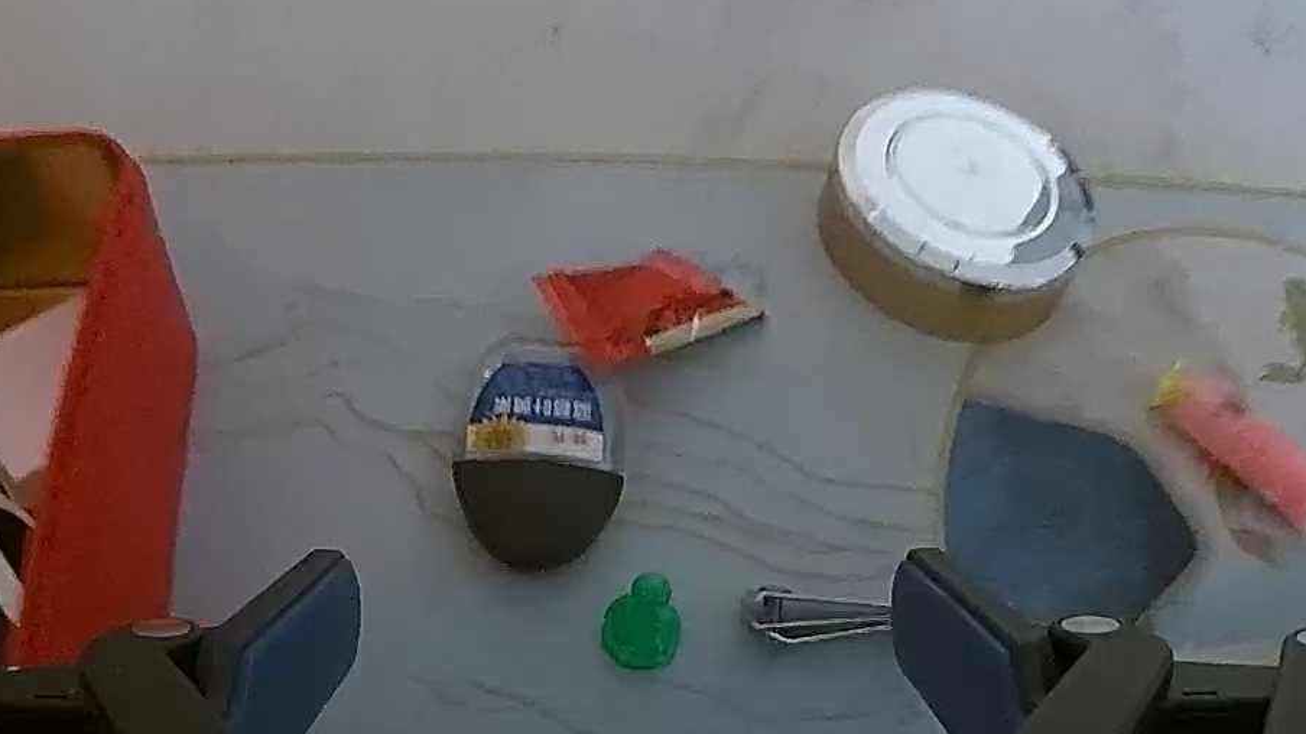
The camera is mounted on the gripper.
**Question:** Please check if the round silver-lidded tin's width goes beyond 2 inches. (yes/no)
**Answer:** yes

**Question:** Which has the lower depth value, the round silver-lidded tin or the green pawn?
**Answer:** green pawn

